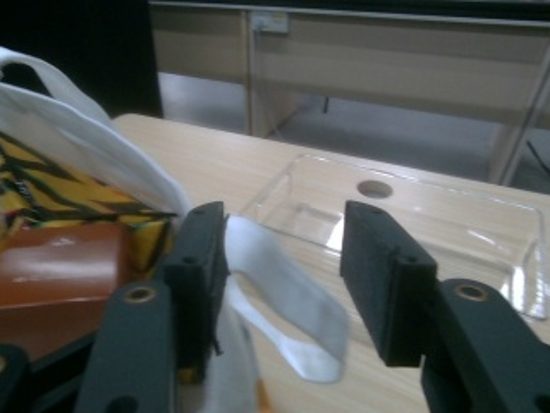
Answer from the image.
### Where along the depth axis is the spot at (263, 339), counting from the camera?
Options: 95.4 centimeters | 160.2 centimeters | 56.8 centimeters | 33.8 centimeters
33.8 centimeters

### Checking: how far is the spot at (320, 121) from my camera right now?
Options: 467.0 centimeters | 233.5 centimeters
233.5 centimeters

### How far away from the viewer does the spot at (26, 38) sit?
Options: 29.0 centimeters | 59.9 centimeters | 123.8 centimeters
123.8 centimeters

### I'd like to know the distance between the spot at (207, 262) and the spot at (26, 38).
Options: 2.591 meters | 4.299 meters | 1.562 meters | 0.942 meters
1.562 meters

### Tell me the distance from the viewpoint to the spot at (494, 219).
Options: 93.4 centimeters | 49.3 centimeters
49.3 centimeters

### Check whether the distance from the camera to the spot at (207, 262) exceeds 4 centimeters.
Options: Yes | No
Yes

